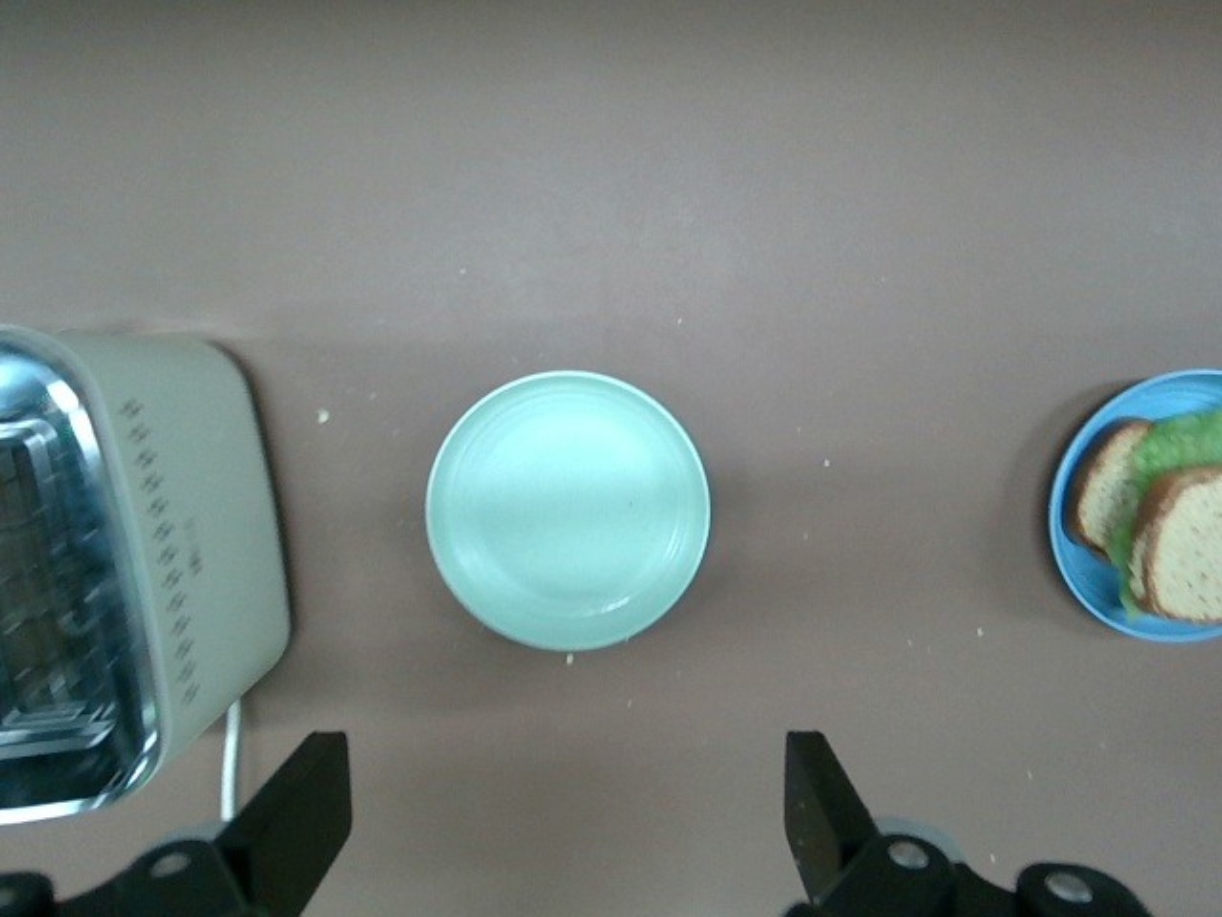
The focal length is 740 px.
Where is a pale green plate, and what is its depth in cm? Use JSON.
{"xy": [566, 507], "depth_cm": 53.4}
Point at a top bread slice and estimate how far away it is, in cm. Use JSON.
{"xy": [1104, 491], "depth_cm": 52.5}
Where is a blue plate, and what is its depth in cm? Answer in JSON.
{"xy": [1194, 390], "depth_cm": 53.2}
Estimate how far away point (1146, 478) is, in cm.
51.7
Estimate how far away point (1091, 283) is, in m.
0.53
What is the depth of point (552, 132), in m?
0.50
